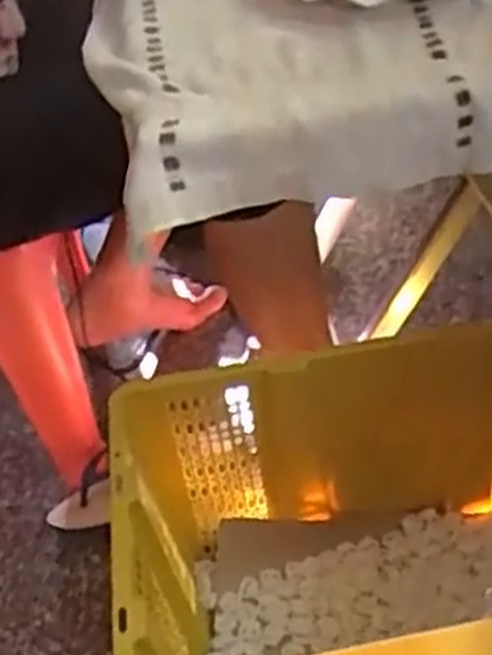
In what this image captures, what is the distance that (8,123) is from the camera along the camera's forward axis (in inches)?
39.00

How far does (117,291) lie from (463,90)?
625 millimetres

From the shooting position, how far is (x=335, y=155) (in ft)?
2.027

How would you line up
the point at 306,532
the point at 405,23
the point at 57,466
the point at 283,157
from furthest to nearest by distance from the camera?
the point at 57,466
the point at 306,532
the point at 405,23
the point at 283,157

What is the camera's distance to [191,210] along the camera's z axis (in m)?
0.646

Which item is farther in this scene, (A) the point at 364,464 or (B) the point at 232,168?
(A) the point at 364,464

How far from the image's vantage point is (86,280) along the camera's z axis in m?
1.126

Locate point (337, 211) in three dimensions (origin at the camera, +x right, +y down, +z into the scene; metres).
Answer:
(0.090, -0.113, 0.925)

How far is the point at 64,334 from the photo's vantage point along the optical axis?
98.5cm

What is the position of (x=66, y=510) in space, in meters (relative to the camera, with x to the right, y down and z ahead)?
(-0.191, 0.195, 0.999)

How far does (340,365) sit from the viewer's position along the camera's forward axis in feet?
2.910

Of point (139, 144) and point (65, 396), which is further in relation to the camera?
point (65, 396)

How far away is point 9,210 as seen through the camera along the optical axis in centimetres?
102.9

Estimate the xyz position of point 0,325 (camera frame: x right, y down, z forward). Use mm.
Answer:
(-233, -1, 902)

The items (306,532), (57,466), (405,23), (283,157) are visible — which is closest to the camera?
(283,157)

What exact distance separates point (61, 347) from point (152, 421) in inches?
7.38

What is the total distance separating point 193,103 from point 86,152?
364mm

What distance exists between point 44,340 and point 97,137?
21.2 cm

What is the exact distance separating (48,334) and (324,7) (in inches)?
16.92

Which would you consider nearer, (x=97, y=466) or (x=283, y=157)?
(x=283, y=157)

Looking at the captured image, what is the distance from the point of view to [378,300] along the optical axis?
1202mm

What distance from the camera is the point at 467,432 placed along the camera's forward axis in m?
0.890

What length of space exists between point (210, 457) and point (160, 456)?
4.6 cm
